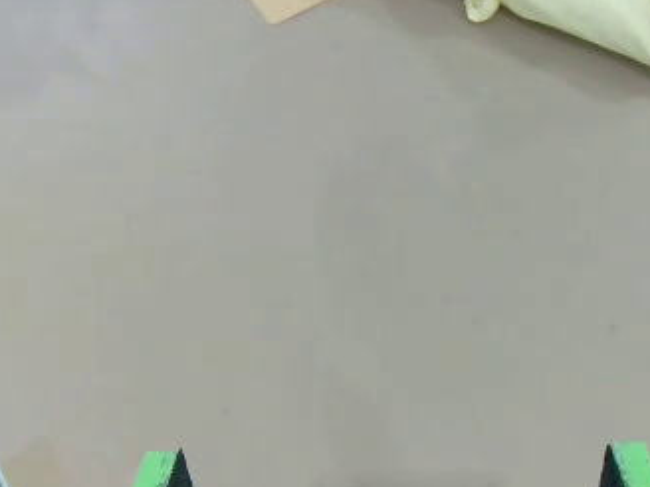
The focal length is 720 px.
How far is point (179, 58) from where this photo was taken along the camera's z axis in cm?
54.8

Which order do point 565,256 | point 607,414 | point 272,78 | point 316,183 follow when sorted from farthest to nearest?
point 272,78 → point 316,183 → point 565,256 → point 607,414

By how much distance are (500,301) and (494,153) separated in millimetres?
109

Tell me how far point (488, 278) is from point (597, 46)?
0.216 meters

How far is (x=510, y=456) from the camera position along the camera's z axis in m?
0.410

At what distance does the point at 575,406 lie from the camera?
41.8 centimetres

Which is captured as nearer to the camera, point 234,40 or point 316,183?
point 316,183

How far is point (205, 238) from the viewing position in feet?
1.592

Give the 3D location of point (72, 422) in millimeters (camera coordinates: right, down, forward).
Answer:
(-168, 115, 445)

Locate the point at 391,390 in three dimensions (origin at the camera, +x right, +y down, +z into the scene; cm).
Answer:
(4.0, 9.0, 43.4)

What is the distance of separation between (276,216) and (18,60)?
0.282 meters

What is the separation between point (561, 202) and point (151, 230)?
0.283 metres

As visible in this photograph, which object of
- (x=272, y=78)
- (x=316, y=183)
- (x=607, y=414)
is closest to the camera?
(x=607, y=414)

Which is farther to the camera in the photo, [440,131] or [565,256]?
[440,131]

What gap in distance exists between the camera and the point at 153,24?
566 mm

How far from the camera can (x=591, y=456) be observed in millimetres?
404

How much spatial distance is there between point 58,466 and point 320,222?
0.782 ft

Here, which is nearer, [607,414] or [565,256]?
[607,414]

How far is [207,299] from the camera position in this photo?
468 millimetres

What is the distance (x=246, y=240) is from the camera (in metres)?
0.482

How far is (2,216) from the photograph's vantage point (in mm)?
510

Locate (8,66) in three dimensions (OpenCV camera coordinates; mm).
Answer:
(-274, -151, 567)

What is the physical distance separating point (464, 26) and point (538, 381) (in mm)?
279
